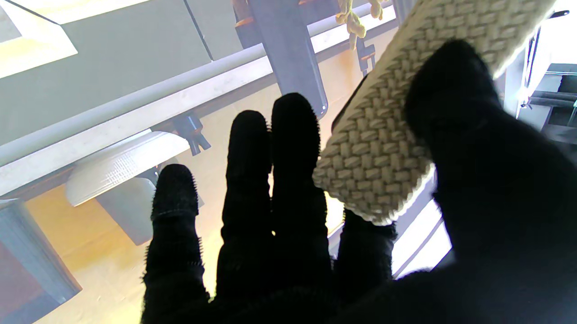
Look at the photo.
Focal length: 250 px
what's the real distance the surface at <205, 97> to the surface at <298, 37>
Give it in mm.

The Euclidean distance from the surface at <205, 97> to the surface at <298, 37> measures 183mm.

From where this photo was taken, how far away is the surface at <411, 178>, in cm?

Measured from the camera, the surface at <411, 178> is 8.7cm away.

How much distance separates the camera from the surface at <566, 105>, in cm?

The camera sees the surface at <566, 105> at a depth of 268.8cm.

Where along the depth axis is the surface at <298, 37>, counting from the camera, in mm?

The camera sees the surface at <298, 37> at a depth of 401mm.

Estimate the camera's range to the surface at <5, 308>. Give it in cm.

Seen from the camera, the surface at <5, 308> lies at a depth of 27.6cm.

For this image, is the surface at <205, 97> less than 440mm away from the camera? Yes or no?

Yes

